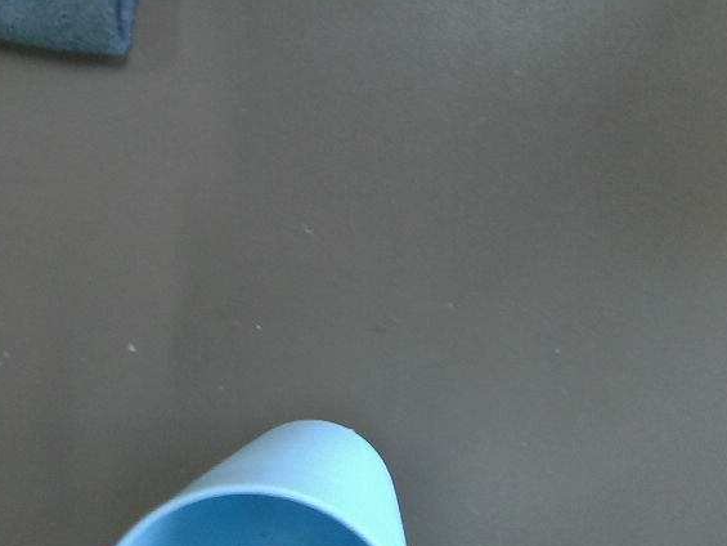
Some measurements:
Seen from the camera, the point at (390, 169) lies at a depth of 21.4 centimeters.
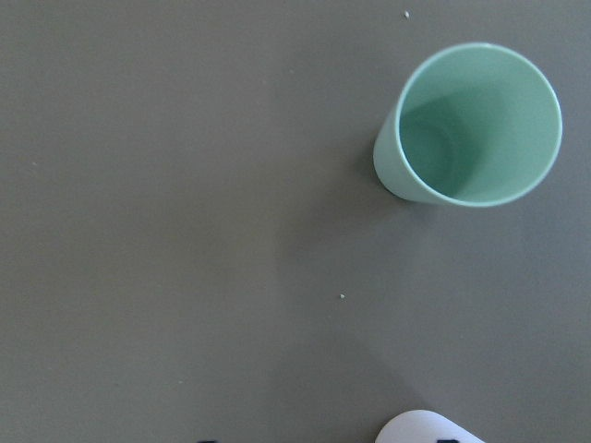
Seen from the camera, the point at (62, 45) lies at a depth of 25.7 centimeters.
